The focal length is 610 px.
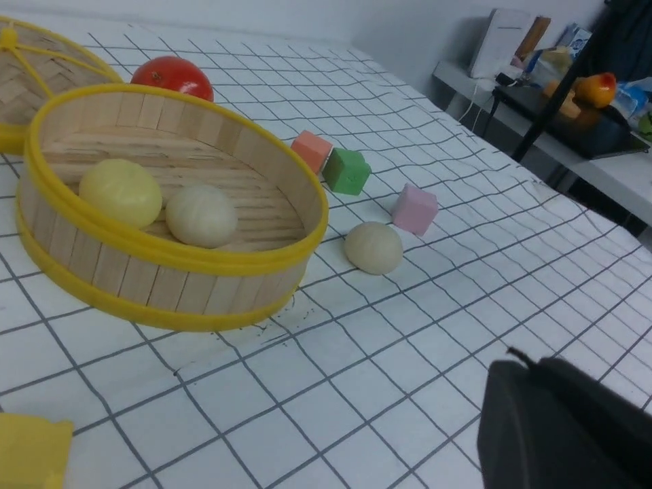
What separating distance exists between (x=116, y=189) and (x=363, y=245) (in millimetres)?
223

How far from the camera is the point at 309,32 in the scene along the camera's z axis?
1.022 m

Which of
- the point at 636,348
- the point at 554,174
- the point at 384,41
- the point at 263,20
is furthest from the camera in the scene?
the point at 554,174

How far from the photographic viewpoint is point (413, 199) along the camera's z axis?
0.621 meters

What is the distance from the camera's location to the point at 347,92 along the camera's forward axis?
0.895 meters

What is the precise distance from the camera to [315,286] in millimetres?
498

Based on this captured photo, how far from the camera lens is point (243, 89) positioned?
749mm

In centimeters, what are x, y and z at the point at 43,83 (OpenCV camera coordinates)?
(-23.8, -13.6, 50.6)

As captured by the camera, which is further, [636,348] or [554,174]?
[554,174]

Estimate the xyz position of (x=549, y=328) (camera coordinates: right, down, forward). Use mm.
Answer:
(212, 80, 600)

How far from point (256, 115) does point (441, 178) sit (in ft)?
0.817

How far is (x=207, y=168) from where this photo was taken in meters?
0.517

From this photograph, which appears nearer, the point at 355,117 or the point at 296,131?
the point at 296,131

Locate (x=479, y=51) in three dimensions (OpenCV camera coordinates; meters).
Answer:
(0.344, -0.434, 1.418)

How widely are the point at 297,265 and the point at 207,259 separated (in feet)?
0.253

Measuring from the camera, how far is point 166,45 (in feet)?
2.484

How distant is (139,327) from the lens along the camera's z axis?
1.267ft

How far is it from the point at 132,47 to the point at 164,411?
0.511 meters

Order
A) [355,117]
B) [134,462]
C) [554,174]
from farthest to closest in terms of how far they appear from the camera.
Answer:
[554,174] > [355,117] > [134,462]

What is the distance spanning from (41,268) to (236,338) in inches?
5.31

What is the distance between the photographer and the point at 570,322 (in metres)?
0.625

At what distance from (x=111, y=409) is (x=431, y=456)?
20.7cm

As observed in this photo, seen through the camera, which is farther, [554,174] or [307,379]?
[554,174]
